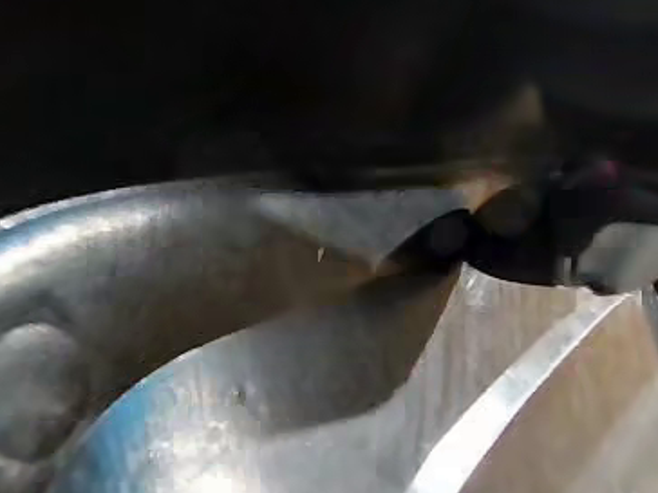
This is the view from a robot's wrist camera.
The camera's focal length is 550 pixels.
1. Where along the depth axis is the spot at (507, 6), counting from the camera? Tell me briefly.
Maybe 2.1 in.
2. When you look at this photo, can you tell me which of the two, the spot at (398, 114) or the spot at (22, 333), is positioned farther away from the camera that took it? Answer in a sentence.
The spot at (398, 114) is deeper.
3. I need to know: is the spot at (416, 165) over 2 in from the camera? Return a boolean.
true
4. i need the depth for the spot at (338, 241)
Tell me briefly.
Depth: 3.1 in.
